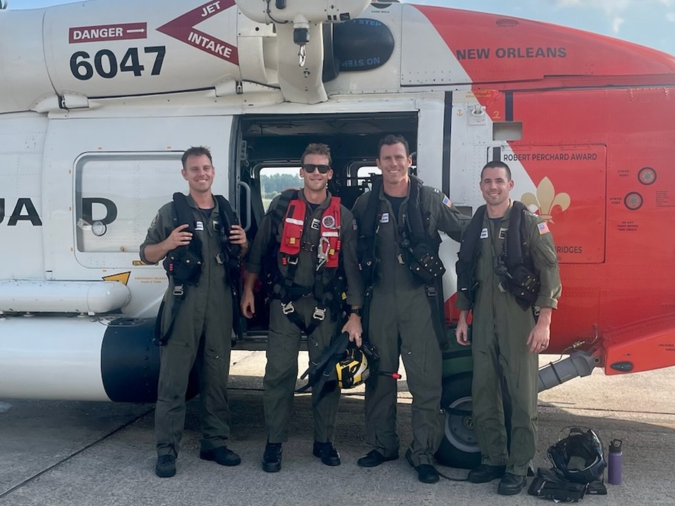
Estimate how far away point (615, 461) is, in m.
4.19
